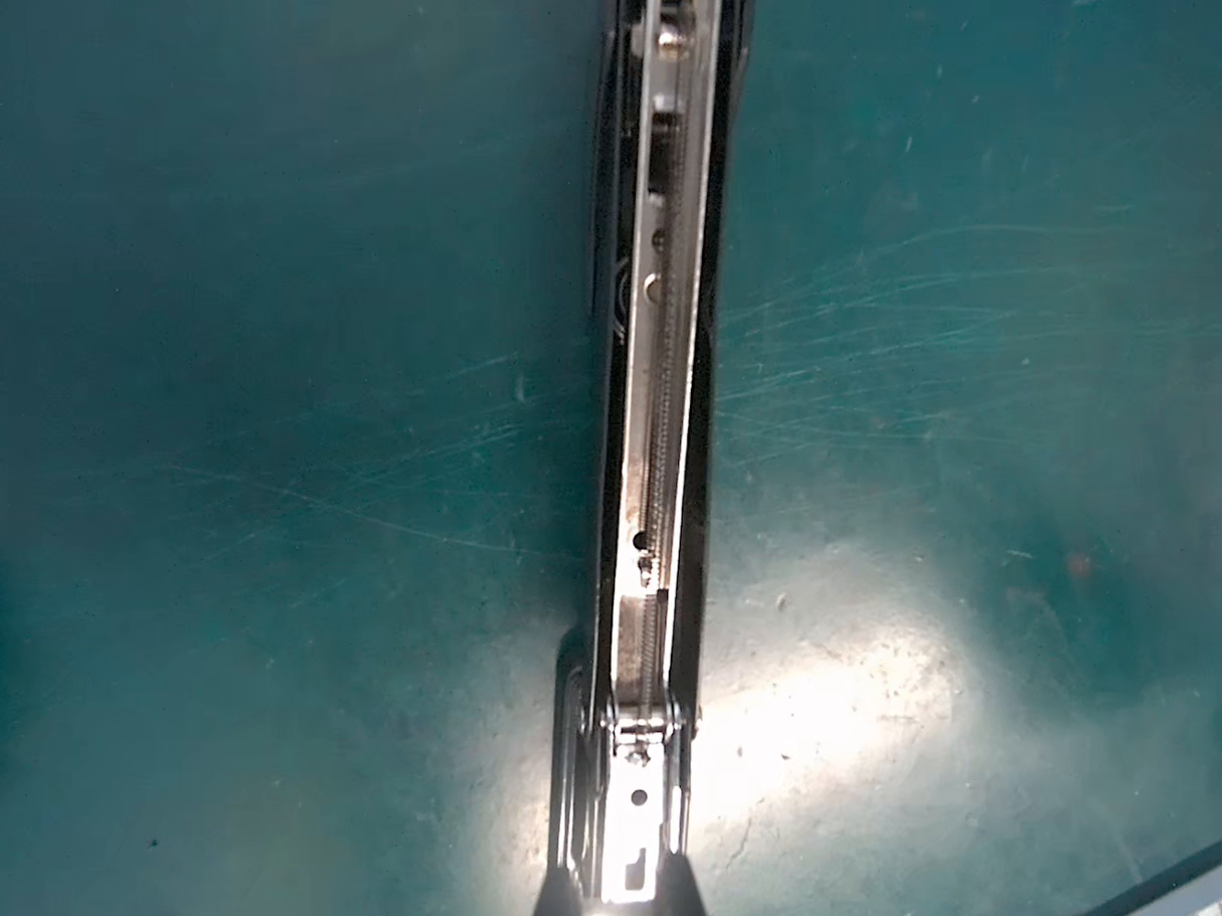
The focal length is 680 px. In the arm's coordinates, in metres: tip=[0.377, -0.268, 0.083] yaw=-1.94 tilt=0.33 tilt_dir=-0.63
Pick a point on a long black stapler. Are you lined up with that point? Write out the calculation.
Long black stapler: at (662, 308)
Going straight down, the gripper lands at: (583, 709)
Gap right in the picture ≈ 0.014 m
Gap up in the picture ≈ 0.076 m
Picture right, in the arm's axes = (cos(yaw), sin(yaw)) = (cos(-1.94), sin(-1.94)) = (-0.361, -0.933)
Picture up, in the arm's axes = (-sin(yaw), cos(yaw)) = (0.933, -0.361)
Move = gap right · picture right + gap up · picture up = 0.014 · (-0.361, -0.933) + 0.076 · (0.933, -0.361) = (0.066, -0.040) m
Target = tip + move = (0.377, -0.268) + (0.066, -0.040) = (0.443, -0.308) m
Length of the move = √(0.066² + (-0.040)²) = 0.077 m
Lined up (within 0.02 m)? 0.077 ≥ 0.02, so no
